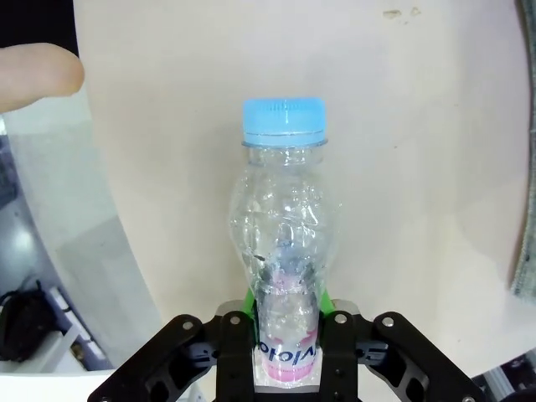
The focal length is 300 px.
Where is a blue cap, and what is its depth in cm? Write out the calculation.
Location: (278, 121)
Endpoints: (243, 122), (325, 122)
Span in pixels = 325 - 243 = 82 px
True span ≈ 2.9 cm
Depth = focal length * true span / span in pixels = 300 * 2.9 / 82 = 10.6 cm
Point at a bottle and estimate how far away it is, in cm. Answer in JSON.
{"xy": [281, 221], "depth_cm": 10.2}
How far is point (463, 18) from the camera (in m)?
0.120
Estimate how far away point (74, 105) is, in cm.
98.8
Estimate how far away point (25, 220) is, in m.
1.173
